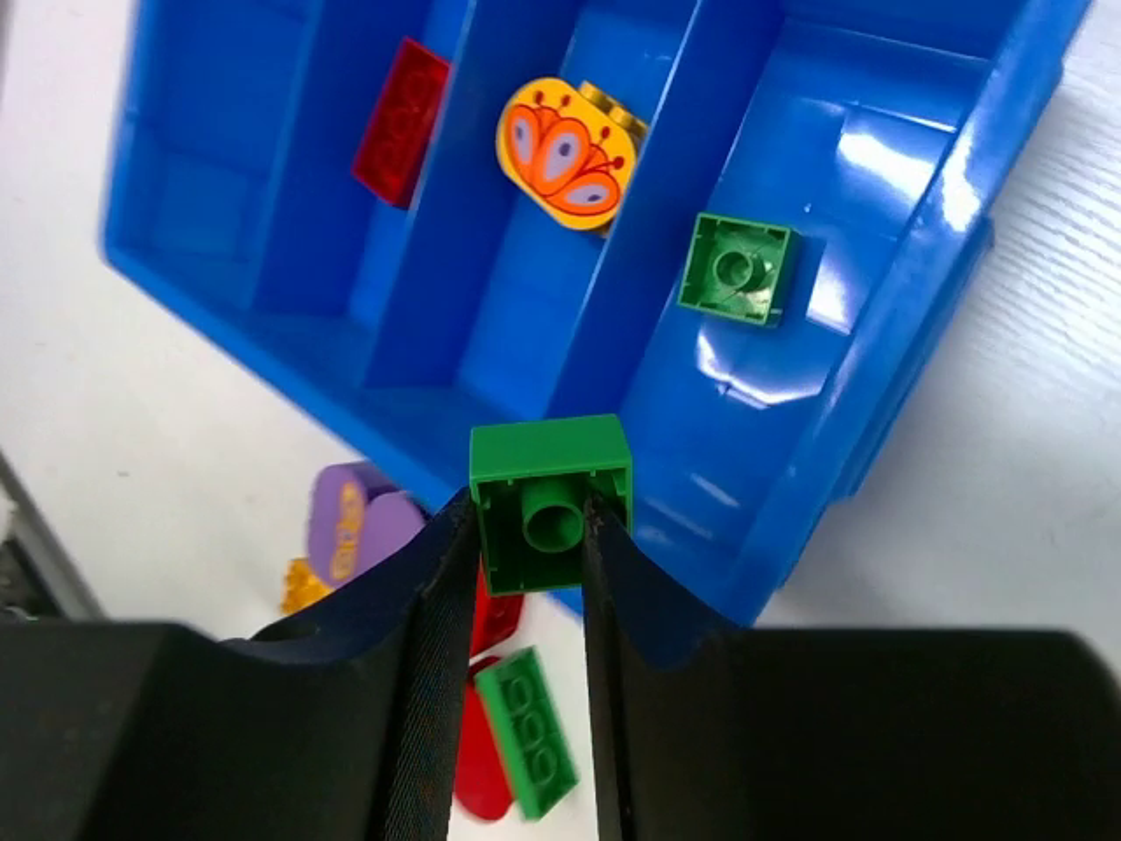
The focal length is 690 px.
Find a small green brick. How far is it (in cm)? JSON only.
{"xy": [512, 687], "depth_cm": 29.7}
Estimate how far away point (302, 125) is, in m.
0.29
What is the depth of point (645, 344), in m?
0.27
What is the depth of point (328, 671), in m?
0.05
